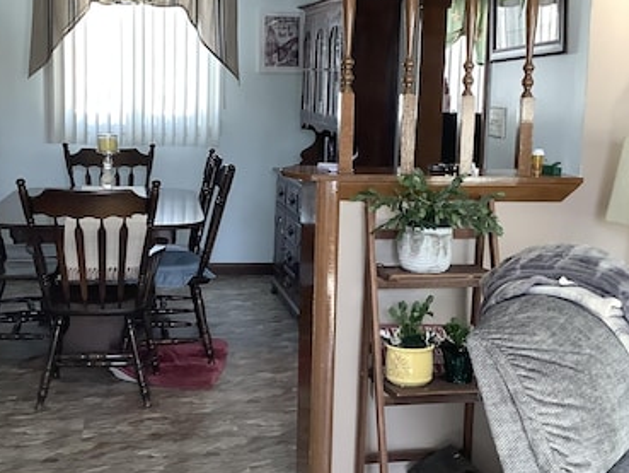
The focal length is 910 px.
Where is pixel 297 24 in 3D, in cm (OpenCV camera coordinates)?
(-12, -147, 628)

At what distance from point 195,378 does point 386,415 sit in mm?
1534

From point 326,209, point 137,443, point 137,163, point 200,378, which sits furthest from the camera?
point 137,163

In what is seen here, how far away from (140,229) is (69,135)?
8.56 feet

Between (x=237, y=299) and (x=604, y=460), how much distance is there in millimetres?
4344

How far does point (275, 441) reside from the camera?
3452mm

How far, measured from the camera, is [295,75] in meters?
6.37

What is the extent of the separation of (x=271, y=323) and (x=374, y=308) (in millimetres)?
2674

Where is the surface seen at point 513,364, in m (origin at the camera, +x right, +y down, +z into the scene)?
(0.34, 0.22, 1.57)

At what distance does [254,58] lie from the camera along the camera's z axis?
6.29 meters

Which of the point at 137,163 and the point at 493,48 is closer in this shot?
the point at 493,48

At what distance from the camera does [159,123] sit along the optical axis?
620 cm

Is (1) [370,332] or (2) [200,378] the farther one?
(2) [200,378]

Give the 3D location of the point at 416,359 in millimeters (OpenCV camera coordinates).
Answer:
(282, 338, 2511)

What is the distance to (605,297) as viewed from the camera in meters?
1.67

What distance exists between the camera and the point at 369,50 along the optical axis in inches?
178

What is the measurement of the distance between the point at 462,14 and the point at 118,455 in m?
2.35

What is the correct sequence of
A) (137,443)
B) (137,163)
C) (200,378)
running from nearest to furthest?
(137,443)
(200,378)
(137,163)

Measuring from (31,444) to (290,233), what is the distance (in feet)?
8.02

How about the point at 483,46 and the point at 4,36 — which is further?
the point at 4,36

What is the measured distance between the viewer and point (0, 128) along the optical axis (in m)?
6.05

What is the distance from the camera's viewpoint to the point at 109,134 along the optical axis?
20.1 feet

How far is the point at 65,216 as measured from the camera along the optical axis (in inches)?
141
